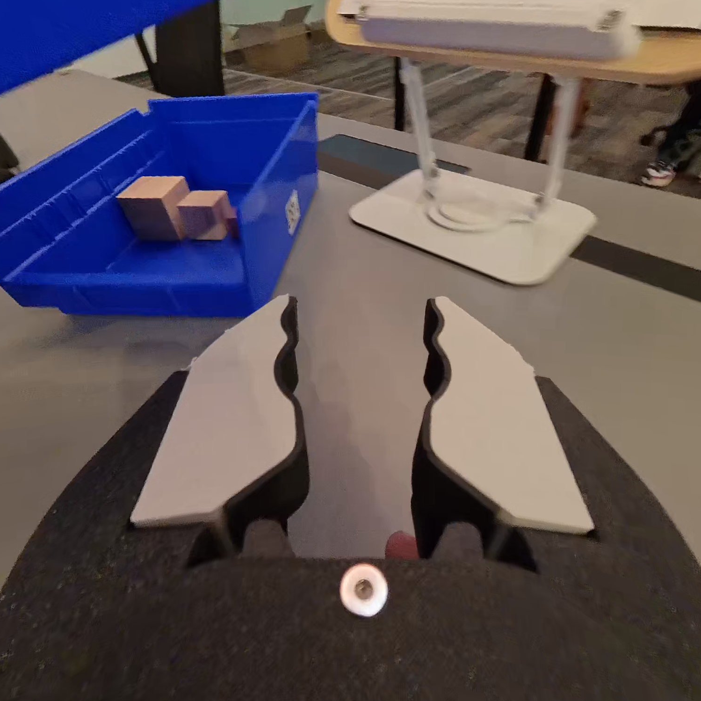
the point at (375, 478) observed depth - 223 millimetres
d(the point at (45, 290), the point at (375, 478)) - 291 millimetres
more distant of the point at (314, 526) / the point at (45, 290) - the point at (45, 290)
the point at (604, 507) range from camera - 64 millimetres
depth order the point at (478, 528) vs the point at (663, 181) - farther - the point at (663, 181)
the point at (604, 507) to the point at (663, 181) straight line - 2449 millimetres
